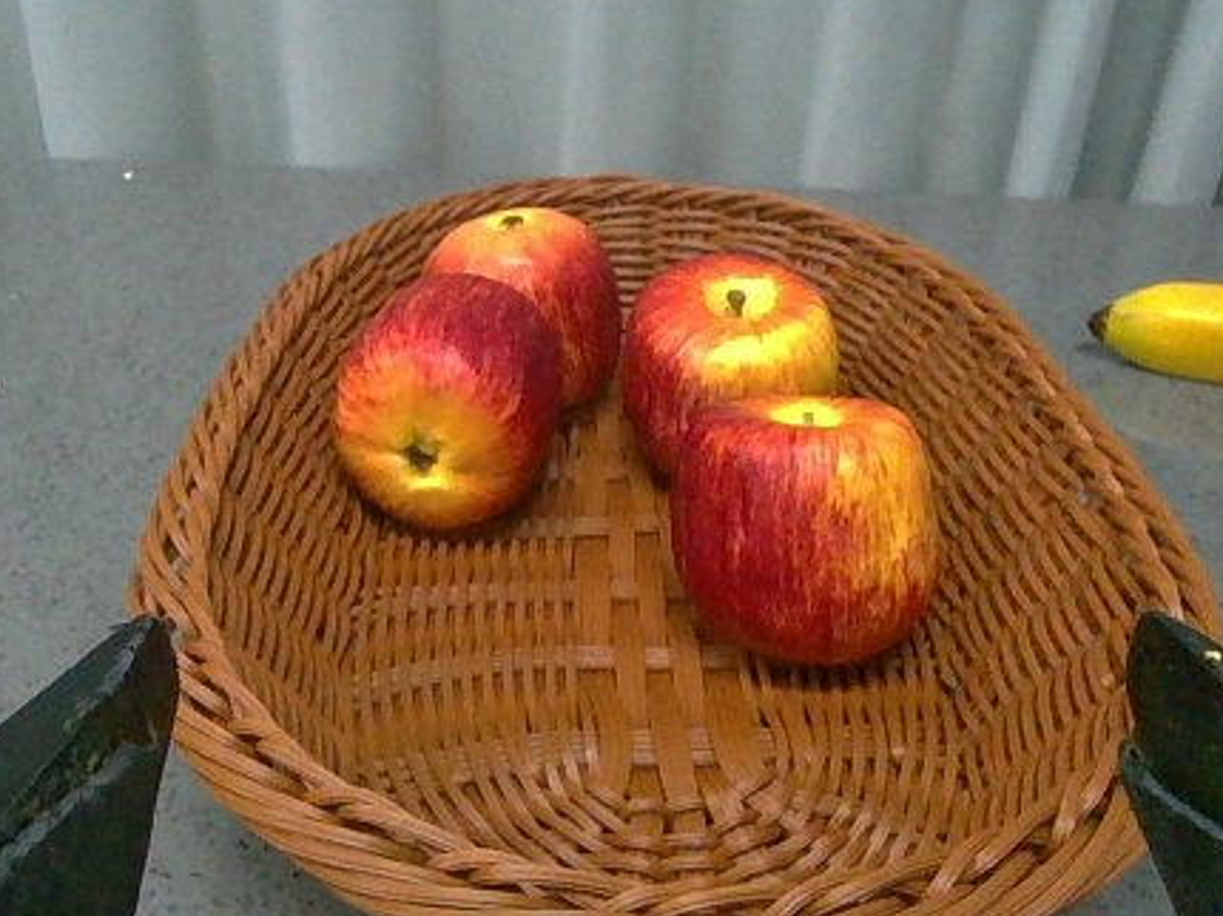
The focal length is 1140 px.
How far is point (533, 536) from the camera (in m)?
0.344
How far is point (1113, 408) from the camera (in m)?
0.441
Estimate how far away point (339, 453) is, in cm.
32.7
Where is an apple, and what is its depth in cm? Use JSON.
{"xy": [806, 547], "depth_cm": 26.1}
